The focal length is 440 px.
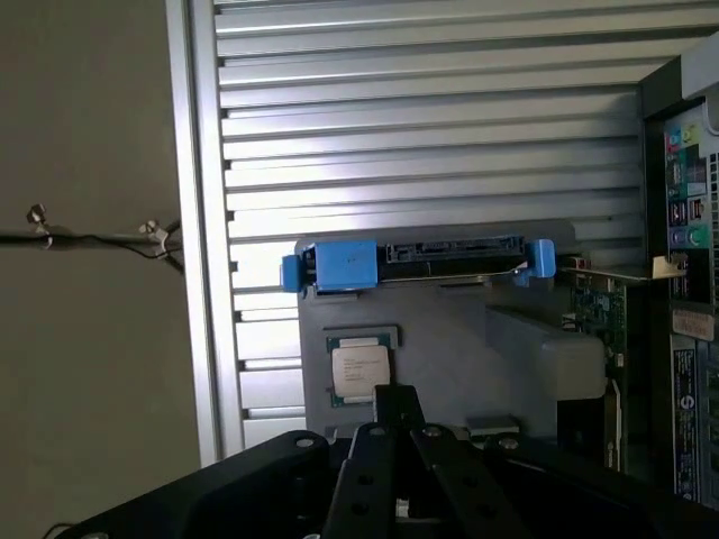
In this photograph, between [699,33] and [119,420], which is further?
[119,420]

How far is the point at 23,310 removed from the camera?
1191 millimetres

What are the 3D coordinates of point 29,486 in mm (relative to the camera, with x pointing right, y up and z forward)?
(-911, -587, 1210)

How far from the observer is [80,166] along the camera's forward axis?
3.877ft

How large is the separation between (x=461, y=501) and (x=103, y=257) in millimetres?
1303

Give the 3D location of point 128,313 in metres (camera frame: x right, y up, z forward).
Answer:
(-0.617, -0.105, 1.177)

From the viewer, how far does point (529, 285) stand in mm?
331

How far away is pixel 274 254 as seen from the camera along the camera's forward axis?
0.343 meters

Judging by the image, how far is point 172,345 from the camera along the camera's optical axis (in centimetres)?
117.6

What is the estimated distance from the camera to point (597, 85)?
0.334m

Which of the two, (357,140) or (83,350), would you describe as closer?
(357,140)

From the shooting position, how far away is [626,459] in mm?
267

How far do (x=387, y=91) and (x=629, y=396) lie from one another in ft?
0.989

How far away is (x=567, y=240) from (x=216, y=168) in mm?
277

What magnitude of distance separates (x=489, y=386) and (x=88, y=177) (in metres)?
1.233

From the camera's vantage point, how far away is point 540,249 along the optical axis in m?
0.178

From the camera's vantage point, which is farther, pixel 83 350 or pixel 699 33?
pixel 83 350
